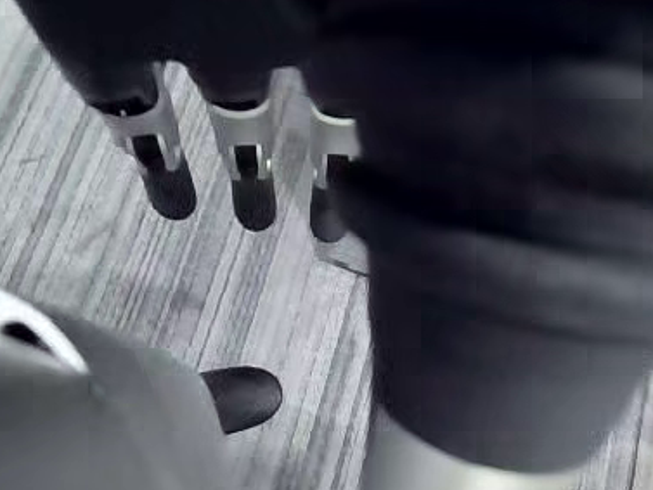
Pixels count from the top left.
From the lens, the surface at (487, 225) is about 0.067 m away.
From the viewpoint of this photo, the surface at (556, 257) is 0.069 m away.
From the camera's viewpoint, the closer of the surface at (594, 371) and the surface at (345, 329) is the surface at (594, 371).
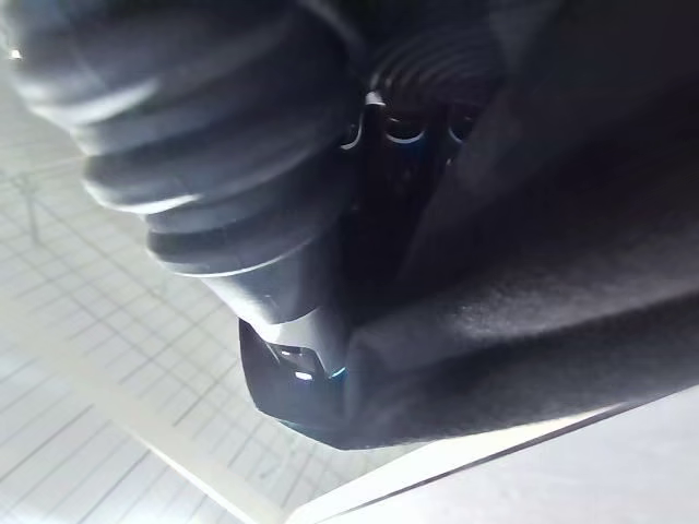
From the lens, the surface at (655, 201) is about 0.060 m away.
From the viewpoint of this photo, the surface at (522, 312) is 0.070 m away.
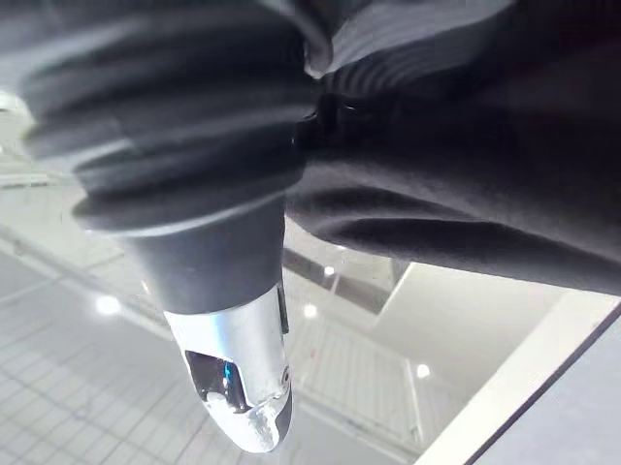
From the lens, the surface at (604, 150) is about 0.067 m away.
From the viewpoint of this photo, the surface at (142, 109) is 0.042 m away.
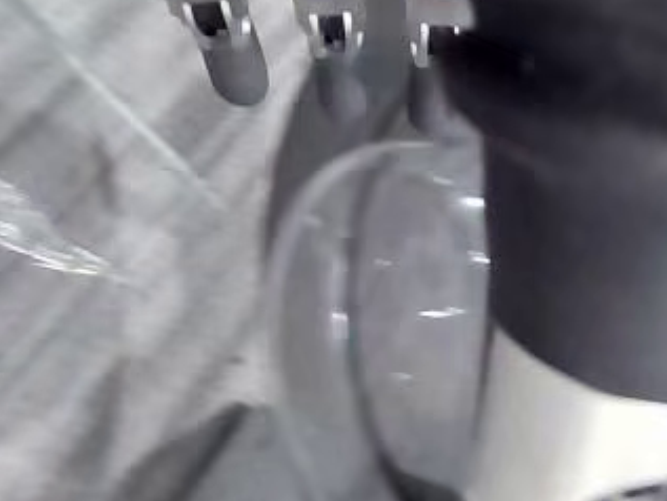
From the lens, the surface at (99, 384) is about 0.607 m away.
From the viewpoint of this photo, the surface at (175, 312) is 0.642 m away.
